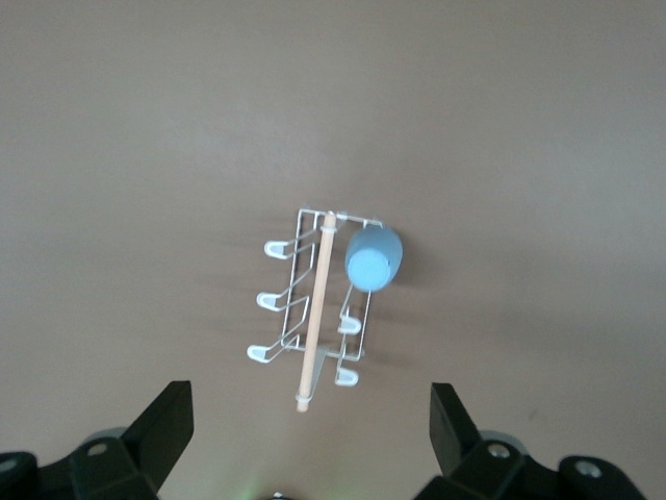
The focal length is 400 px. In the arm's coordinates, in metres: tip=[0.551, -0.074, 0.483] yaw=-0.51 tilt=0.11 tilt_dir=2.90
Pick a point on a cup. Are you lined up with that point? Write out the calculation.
Cup: pixel (372, 258)
Where the gripper would land: (356, 274)
Gap right in the image ~ 0.019 m
Gap up in the image ~ 0.019 m
Image right, in the arm's axes = (cos(yaw), sin(yaw)) = (cos(-0.51), sin(-0.51)) = (0.873, -0.488)
Image up, in the arm's axes = (-sin(yaw), cos(yaw)) = (0.488, 0.873)
Move = gap right * image right + gap up * image up = 0.019 * (0.873, -0.488) + 0.019 * (0.488, 0.873) = (0.026, 0.007) m
New position = tip + move = (0.551, -0.074) + (0.026, 0.007) = (0.577, -0.067) m
Distance to move = sqrt(0.026**2 + 0.007**2) = 0.027 m
Lined up (within 0.02 m)? 0.027 >= 0.02, so no
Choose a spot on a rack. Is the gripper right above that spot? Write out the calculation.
Rack: pixel (312, 313)
Where the gripper would land: (356, 274)
Gap right in the image ~ -0.053 m
Gap up in the image ~ -0.045 m
Image right, in the arm's axes = (cos(yaw), sin(yaw)) = (cos(-0.51), sin(-0.51)) = (0.873, -0.488)
Image up, in the arm's axes = (-sin(yaw), cos(yaw)) = (0.488, 0.873)
Move = gap right * image right + gap up * image up = -0.053 * (0.873, -0.488) + (-0.045) * (0.488, 0.873) = (-0.068, -0.013) m
New position = tip + move = (0.551, -0.074) + (-0.068, -0.013) = (0.483, -0.087) m
Distance to move = sqrt((-0.068)**2 + (-0.013)**2) = 0.069 m
Lined up (within 0.02 m)? 0.069 >= 0.02, so no
